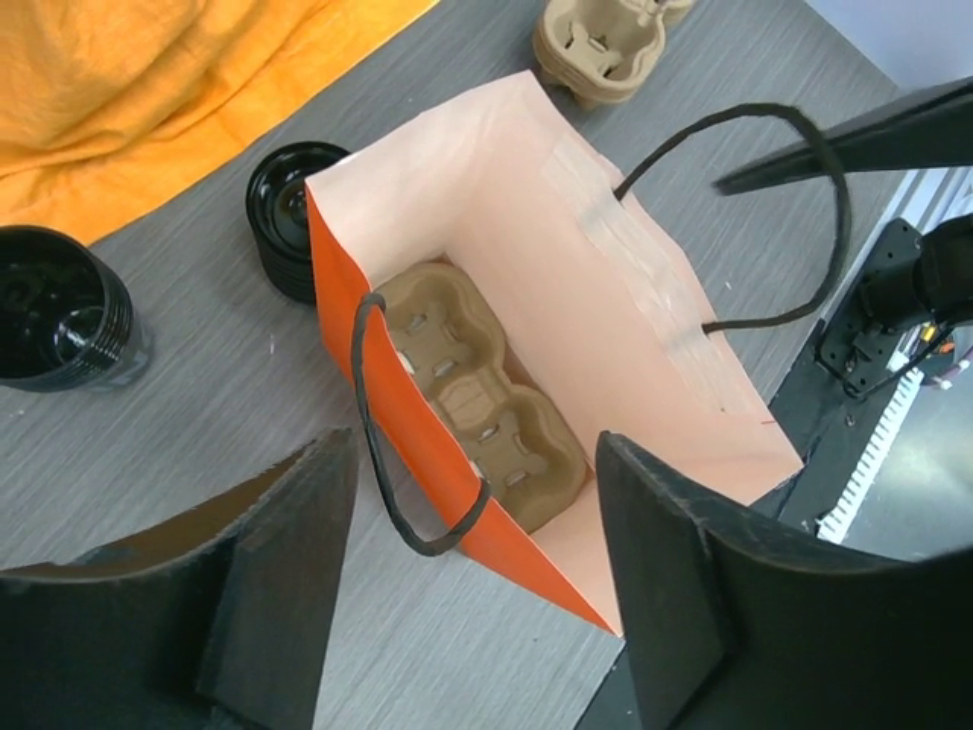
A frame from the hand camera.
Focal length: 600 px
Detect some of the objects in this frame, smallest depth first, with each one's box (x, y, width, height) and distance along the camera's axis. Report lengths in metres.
1. black plastic cup: [0, 227, 151, 165], 0.397 m
2. black plastic cup: [246, 141, 102, 163], 0.404 m
3. orange cloth: [0, 0, 436, 243], 0.409 m
4. brown cardboard cup carrier: [532, 0, 163, 108], 0.561 m

